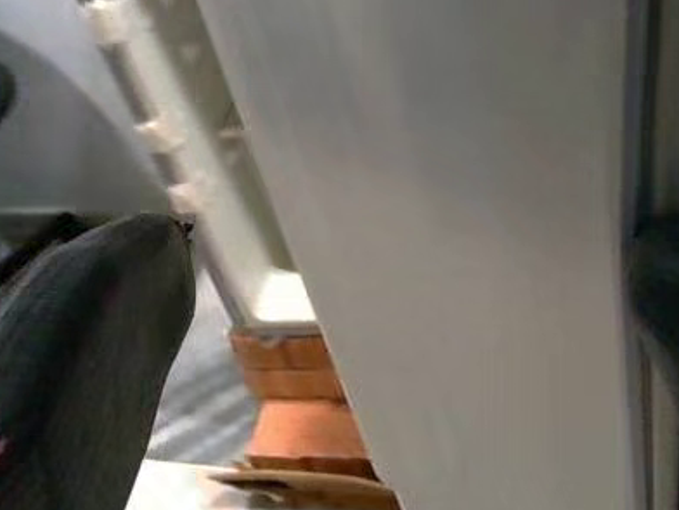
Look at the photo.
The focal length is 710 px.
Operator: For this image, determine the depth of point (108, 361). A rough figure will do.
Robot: approx. 7 cm
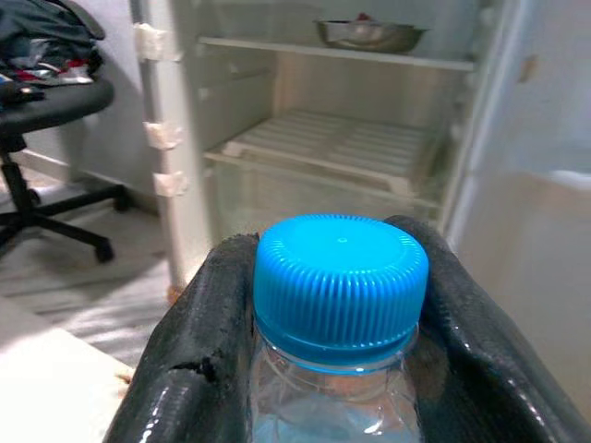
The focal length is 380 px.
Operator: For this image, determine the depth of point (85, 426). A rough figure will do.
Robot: approx. 69 cm
